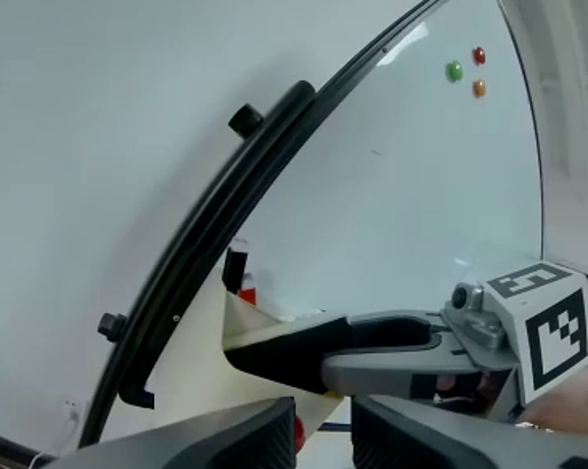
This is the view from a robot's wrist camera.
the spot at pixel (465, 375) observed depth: 107 millimetres.
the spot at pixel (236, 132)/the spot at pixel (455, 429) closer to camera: The spot at pixel (455, 429).
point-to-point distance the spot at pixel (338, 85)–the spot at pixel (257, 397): 258 millimetres.
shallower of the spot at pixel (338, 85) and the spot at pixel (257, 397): The spot at pixel (257, 397).
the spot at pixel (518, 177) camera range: 451 millimetres.
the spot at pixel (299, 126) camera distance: 202 millimetres.
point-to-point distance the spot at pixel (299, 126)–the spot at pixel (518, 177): 587 millimetres.
